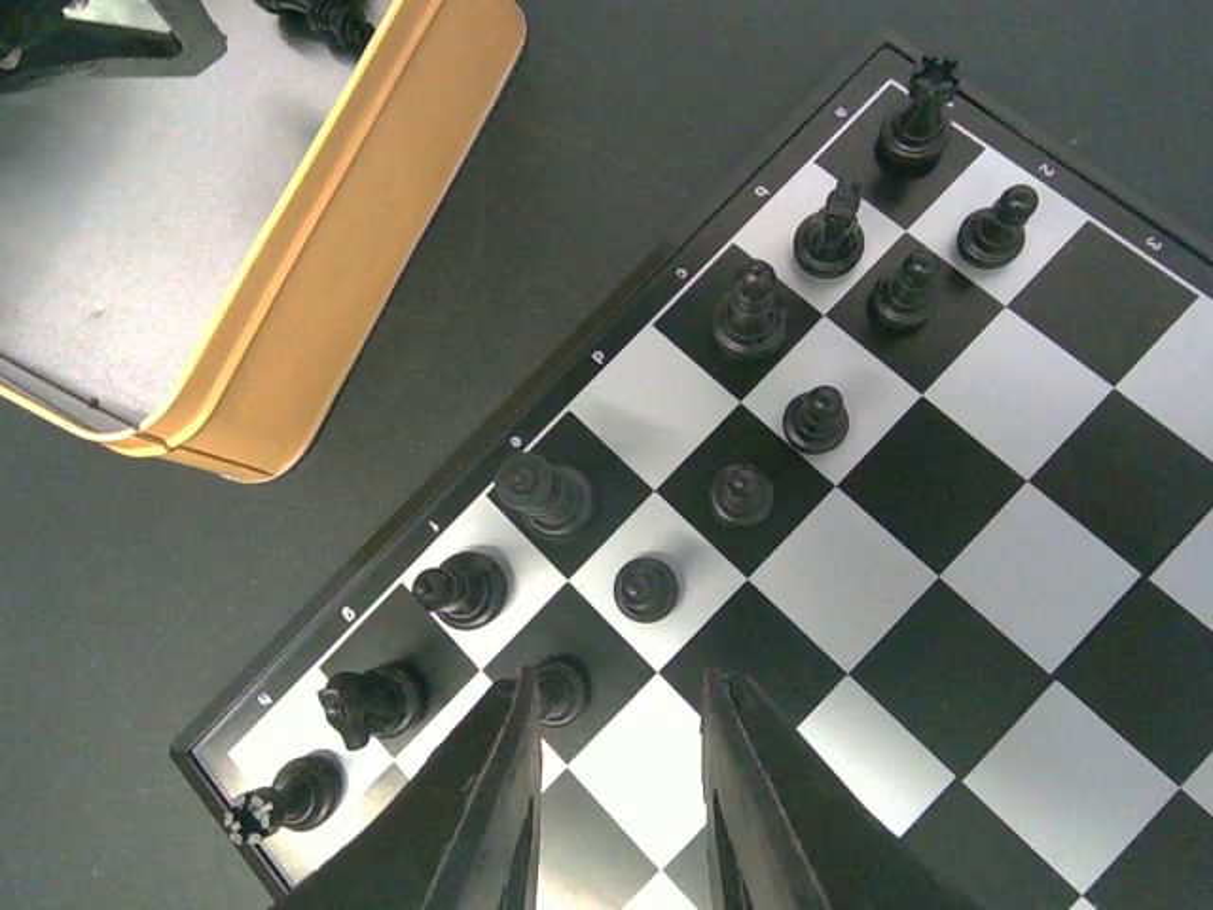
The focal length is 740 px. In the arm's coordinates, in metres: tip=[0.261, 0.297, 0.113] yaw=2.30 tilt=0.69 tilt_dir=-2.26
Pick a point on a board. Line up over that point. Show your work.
Board: pixel (967, 598)
Going straight down, the gripper lands at: (663, 675)
Gap right in the image ~ 0.071 m
Gap up in the image ~ 0.018 m
Image right, in the arm's axes = (cos(yaw), sin(yaw)) = (cos(2.30), sin(2.30)) = (-0.666, 0.746)
Image up, in the arm's axes = (-sin(yaw), cos(yaw)) = (-0.746, -0.666)
Move = gap right * image right + gap up * image up = 0.071 * (-0.666, 0.746) + 0.018 * (-0.746, -0.666) = (-0.061, 0.041) m
New position = tip + move = (0.261, 0.297) + (-0.061, 0.041) = (0.200, 0.338) m
Length of the move = sqrt((-0.061)**2 + 0.041**2) = 0.073 m
Lined up to begin with (within 0.02 m)? 0.073 >= 0.02, so no
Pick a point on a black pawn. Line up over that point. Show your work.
Black pawn: pixel (992, 236)
Going straight down, the gripper lands at: (663, 675)
Gap right in the image ~ 0.083 m
Gap up in the image ~ 0.105 m
Image right, in the arm's axes = (cos(yaw), sin(yaw)) = (cos(2.30), sin(2.30)) = (-0.666, 0.746)
Image up, in the arm's axes = (-sin(yaw), cos(yaw)) = (-0.746, -0.666)
Move = gap right * image right + gap up * image up = 0.083 * (-0.666, 0.746) + 0.105 * (-0.746, -0.666) = (-0.134, -0.008) m
New position = tip + move = (0.261, 0.297) + (-0.134, -0.008) = (0.127, 0.289) m
Length of the move = sqrt((-0.134)**2 + (-0.008)**2) = 0.134 m
Lined up to begin with (within 0.02 m)? 0.134 >= 0.02, so no
